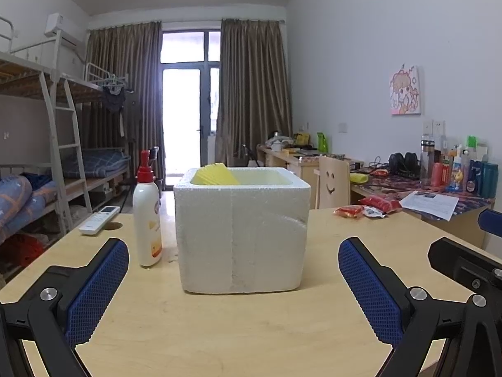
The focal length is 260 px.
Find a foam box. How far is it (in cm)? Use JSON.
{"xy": [242, 231], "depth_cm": 32.1}
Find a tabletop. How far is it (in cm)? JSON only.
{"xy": [231, 344], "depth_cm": 23.7}
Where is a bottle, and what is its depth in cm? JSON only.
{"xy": [147, 214], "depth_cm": 39.9}
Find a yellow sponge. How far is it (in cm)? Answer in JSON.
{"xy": [214, 176], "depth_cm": 42.1}
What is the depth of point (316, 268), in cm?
40.3
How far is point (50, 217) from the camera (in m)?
1.960
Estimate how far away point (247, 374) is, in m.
0.192
